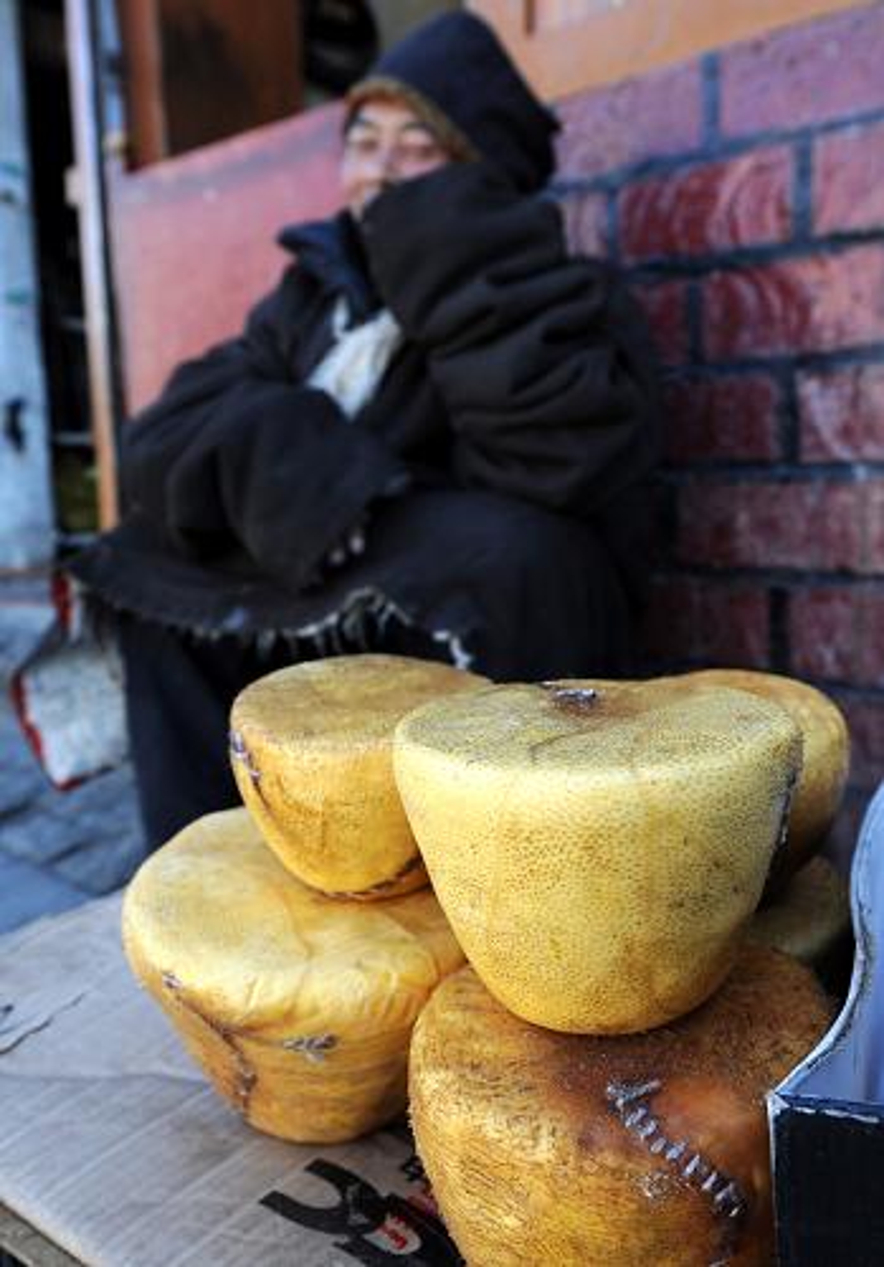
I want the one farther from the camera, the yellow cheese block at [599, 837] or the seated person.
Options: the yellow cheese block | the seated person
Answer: the seated person
